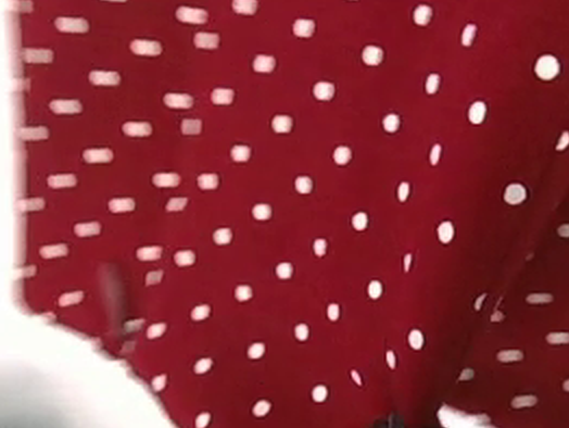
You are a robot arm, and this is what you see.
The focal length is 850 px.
depth of the cloth located at x=396, y=135: 187 mm
the point at x=517, y=140 z distance from camera: 164 mm
front-most of the point at x=337, y=203, the point at x=483, y=27: the point at x=483, y=27
the point at x=279, y=227 depth: 209 mm
distance from the point at x=337, y=203 to the cloth located at x=396, y=135: 22 mm
the point at x=413, y=68 depth: 181 mm
depth to the point at x=133, y=318: 233 mm
the point at x=111, y=270 depth estimate: 231 mm
